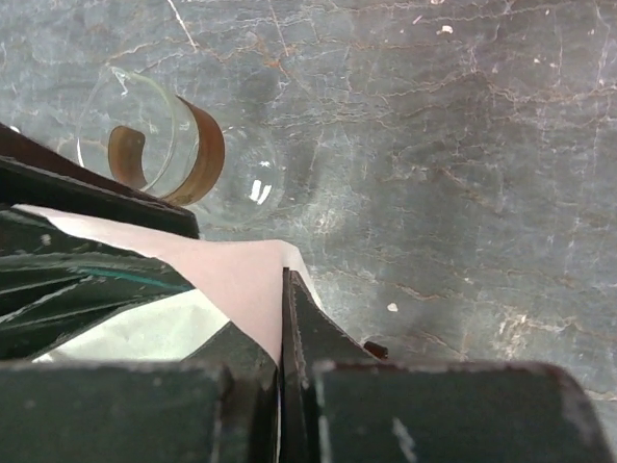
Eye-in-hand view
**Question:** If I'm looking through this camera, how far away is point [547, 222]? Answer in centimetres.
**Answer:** About 29.7cm

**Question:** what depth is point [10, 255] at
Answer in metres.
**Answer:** About 0.102m

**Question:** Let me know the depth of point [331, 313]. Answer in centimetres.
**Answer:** About 34.1cm

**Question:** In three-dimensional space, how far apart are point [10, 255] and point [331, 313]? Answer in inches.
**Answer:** About 10.3in

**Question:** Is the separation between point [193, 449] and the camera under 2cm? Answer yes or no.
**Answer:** No

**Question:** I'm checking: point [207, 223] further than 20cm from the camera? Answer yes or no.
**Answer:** Yes

